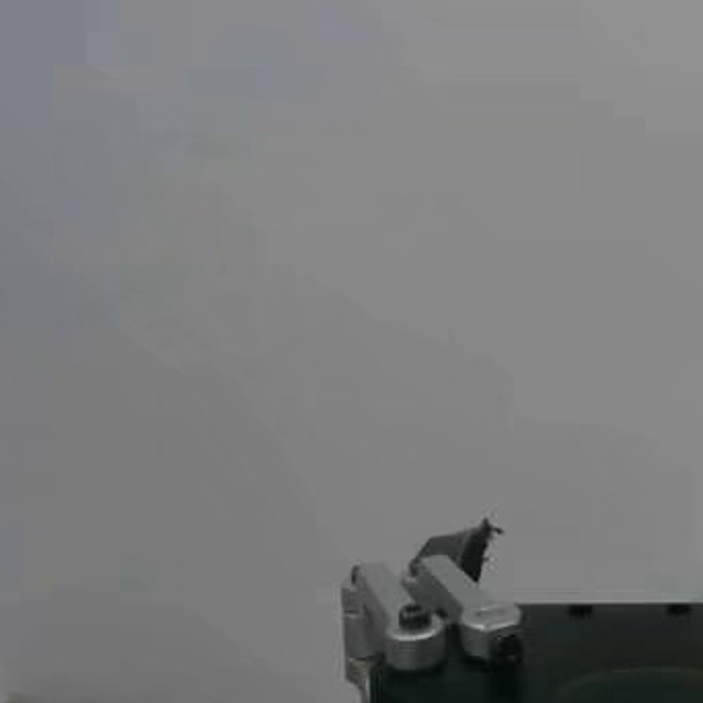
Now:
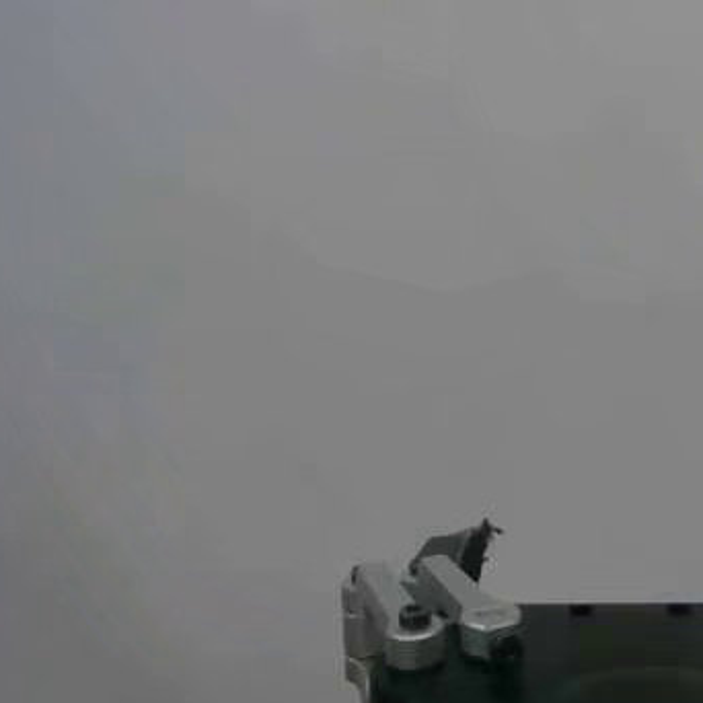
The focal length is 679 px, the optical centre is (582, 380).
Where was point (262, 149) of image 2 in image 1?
[147, 56]
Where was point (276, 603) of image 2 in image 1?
[177, 542]
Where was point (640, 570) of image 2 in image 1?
[555, 504]
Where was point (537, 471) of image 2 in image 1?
[450, 405]
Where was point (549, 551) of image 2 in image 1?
[463, 486]
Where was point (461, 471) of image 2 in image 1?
[371, 405]
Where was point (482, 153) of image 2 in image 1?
[390, 70]
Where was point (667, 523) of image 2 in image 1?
[582, 457]
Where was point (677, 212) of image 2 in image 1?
[594, 141]
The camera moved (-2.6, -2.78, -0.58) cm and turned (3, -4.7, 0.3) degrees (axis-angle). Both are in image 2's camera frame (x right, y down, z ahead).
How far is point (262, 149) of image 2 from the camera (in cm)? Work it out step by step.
In image 1: (147, 56)
Lens distortion: small
Without the rotation = (147, 56) rotated by (-3, 4.7, -0.3) degrees = (229, 114)
Disparity in y = 114 - 149 = -35 px
Pixels from centre = 114 - 380 = -266 px
Depth = (focal length * move down - pixels from centre * move ahead) / disparity = (679 * (-2.78) - (-266) * (-0.58)) / (-35) = (-1887.62 - 154.28) / (-35) = -2041.9 / (-35) = 58.3 cm
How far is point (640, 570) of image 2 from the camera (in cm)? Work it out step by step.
In image 1: (555, 504)
Lens distortion: small
Without the rotation = (555, 504) rotated by (-3, 4.7, -0.3) degrees = (612, 541)
Disparity in y = 541 - 570 = -29 px
Pixels from centre = 541 - 380 = 161 px
Depth = (focal length * move down - pixels from centre * move ahead) / disparity = (679 * (-2.78) - 161 * (-0.58)) / (-29) = (-1887.62 - (-93.38)) / (-29) = -1794.24 / (-29) = 61.9 cm
